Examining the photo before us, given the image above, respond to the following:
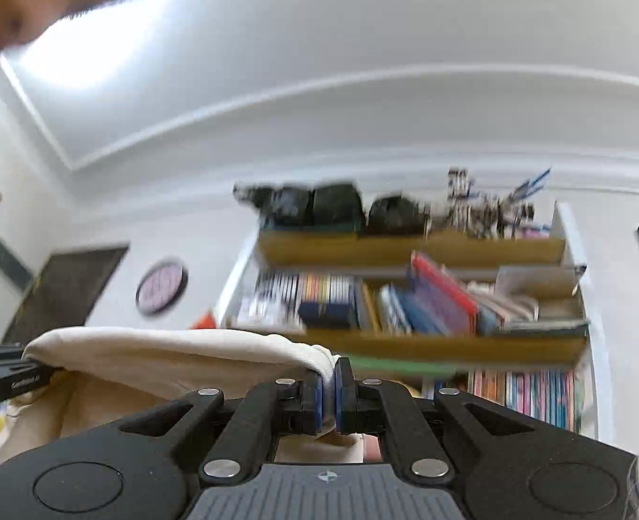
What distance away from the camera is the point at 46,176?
6.438ft

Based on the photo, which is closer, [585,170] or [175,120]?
[585,170]

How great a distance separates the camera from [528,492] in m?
0.042

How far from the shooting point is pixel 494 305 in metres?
0.742

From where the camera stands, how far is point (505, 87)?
3.360 ft

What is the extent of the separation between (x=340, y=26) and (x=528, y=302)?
1.044m

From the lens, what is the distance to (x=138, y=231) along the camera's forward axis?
73.48 inches

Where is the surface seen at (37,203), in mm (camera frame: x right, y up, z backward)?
(-2049, 449, -1944)

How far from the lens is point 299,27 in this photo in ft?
3.489

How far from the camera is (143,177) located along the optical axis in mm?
1812

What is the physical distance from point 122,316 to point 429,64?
161.5 centimetres

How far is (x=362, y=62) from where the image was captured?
1116mm

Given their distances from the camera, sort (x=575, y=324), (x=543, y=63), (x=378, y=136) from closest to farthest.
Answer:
1. (x=575, y=324)
2. (x=543, y=63)
3. (x=378, y=136)

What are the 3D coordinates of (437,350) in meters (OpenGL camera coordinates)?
(0.265, -0.199, -0.742)

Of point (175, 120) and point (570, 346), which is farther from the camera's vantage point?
point (175, 120)

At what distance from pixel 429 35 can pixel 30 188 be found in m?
2.594

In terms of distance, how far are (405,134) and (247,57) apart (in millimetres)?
678
